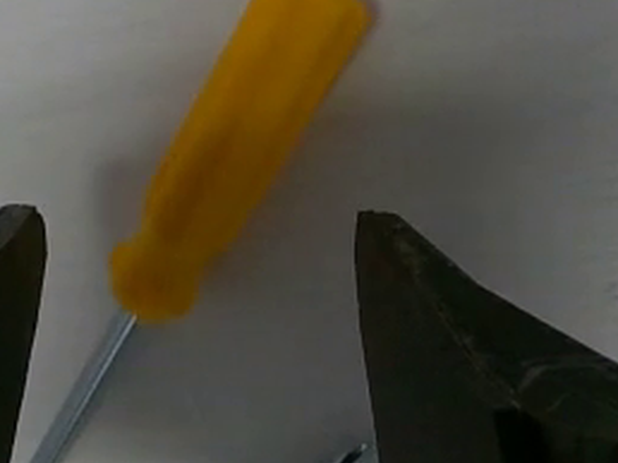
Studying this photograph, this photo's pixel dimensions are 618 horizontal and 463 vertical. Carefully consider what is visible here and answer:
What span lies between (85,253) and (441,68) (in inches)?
3.00

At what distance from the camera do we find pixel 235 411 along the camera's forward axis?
0.186m

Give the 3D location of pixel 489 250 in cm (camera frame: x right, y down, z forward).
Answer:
(3.0, 0.3, 16.4)

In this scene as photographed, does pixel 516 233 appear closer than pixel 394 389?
No

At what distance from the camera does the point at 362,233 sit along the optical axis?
14.4 centimetres

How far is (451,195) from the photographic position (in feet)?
0.531

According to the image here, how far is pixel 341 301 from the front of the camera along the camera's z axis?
173mm

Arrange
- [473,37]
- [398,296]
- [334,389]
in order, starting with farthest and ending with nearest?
[334,389] → [473,37] → [398,296]

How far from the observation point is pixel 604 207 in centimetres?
15.8

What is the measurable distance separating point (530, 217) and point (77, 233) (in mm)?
83

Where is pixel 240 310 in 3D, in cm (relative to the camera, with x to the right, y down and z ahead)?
(-1.3, 1.4, 17.8)

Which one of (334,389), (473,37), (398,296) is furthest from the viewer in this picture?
(334,389)

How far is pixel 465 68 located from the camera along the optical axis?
0.154 metres

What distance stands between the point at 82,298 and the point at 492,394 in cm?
12.0

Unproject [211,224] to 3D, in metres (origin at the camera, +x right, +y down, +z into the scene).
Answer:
(-0.017, -0.001, 0.160)

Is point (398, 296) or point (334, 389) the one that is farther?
point (334, 389)

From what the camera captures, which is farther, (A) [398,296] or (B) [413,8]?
(B) [413,8]

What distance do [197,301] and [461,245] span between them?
5.0 centimetres

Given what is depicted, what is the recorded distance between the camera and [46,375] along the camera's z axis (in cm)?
19.2

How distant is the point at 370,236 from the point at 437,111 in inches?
1.22

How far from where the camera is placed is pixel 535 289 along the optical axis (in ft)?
0.542

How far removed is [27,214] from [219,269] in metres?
0.045

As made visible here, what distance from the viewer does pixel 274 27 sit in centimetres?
14.5
